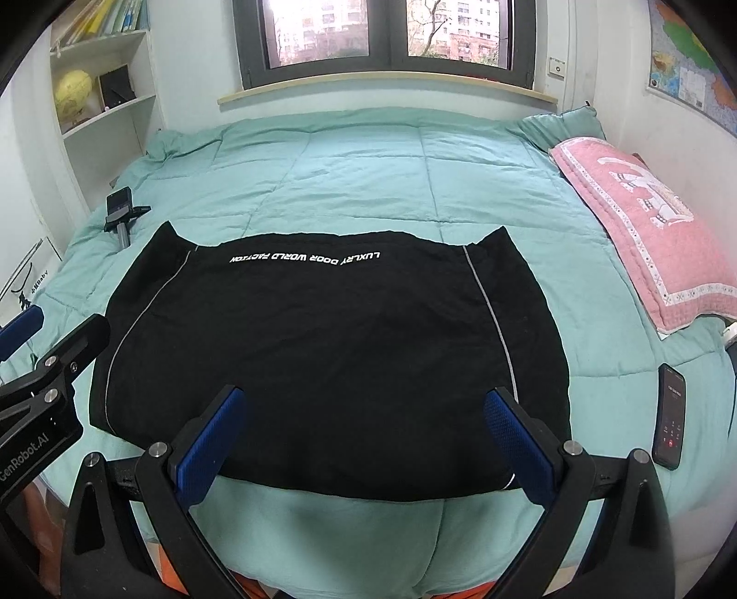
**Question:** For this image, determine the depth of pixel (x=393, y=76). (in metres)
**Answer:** 0.760

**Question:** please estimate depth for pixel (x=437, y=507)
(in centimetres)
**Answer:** 20.3

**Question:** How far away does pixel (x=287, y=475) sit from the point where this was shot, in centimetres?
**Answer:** 18.2

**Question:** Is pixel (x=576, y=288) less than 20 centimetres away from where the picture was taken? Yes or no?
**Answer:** No.

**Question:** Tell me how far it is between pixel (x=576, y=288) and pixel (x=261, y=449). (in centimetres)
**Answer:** 48.5

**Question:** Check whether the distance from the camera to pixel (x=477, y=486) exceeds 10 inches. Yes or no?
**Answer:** No.

